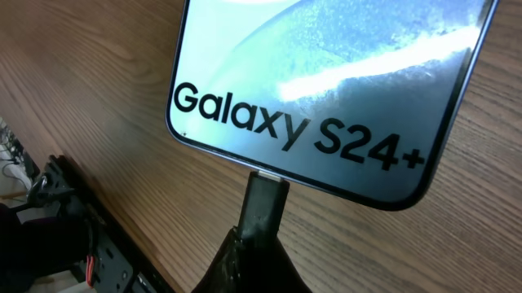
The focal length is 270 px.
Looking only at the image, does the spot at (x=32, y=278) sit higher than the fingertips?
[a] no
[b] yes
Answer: [a]
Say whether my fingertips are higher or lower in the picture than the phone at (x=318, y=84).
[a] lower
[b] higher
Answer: [a]
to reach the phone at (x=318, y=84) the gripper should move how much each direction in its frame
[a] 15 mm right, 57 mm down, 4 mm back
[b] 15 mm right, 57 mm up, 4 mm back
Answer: [b]
